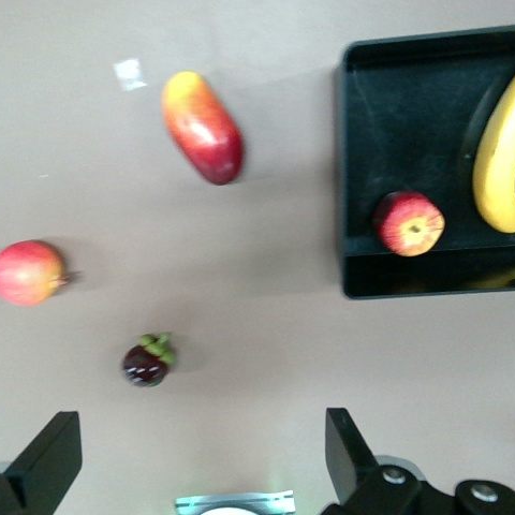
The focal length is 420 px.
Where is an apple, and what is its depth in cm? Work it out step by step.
Location: (408, 222)
Edge pixels: (383, 198), (432, 247)
Apparent span = sqrt((432 - 383)^2 + (247 - 198)^2) = 69 px
True span: about 7.4 cm
Distance = focal length * true span / apparent span = 420 * 7.4 / 69 = 45.0 cm
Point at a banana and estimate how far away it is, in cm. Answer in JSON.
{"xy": [513, 120], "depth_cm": 41.4}
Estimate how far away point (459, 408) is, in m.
0.589
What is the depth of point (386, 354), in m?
0.564
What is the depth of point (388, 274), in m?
0.470
